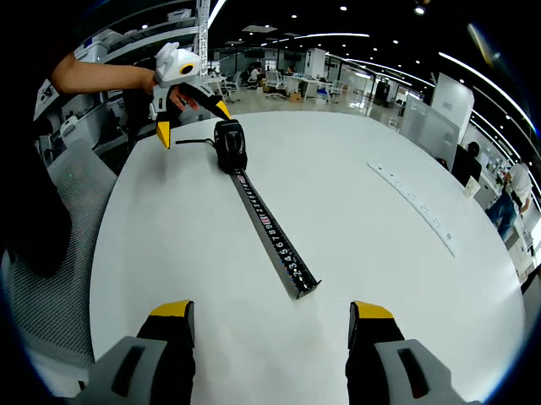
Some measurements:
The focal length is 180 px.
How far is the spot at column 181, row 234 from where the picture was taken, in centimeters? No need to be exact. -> Approximately 21 cm.
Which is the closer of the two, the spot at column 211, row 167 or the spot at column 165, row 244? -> Pretty sure it's the spot at column 165, row 244.
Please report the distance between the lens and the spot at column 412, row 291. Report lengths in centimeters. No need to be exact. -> The depth is 17 cm.
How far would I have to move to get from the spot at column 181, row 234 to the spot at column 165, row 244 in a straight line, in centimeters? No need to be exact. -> That's roughly 3 cm.
